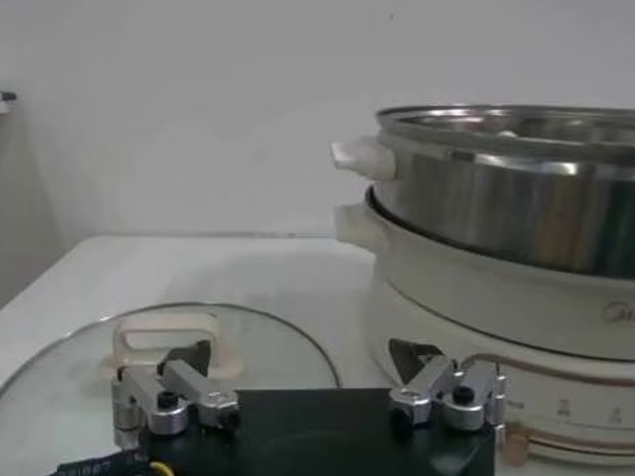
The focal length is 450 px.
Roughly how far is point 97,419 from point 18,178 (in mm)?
505

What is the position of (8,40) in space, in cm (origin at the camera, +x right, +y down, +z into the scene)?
(-44.1, -28.3, 59.7)

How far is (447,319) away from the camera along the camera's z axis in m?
0.330

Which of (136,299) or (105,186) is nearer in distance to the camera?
(136,299)

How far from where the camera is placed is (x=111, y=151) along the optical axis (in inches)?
25.92

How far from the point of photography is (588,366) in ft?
0.960

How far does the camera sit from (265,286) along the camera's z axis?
1.836ft

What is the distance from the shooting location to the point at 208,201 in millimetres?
694

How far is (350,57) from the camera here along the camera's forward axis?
635mm

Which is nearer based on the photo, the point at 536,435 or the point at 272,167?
the point at 536,435

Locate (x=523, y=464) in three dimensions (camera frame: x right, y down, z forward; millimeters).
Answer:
(137, 152, 308)

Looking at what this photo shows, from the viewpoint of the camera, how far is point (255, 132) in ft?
2.173

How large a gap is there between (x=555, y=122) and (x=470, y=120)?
0.086 meters

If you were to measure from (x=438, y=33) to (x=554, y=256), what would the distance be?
0.465 m

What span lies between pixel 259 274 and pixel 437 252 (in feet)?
1.050

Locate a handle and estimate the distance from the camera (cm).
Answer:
[362, 157], 34.6 cm

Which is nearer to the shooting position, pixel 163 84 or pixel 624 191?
pixel 624 191

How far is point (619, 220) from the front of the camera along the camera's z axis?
0.254 metres
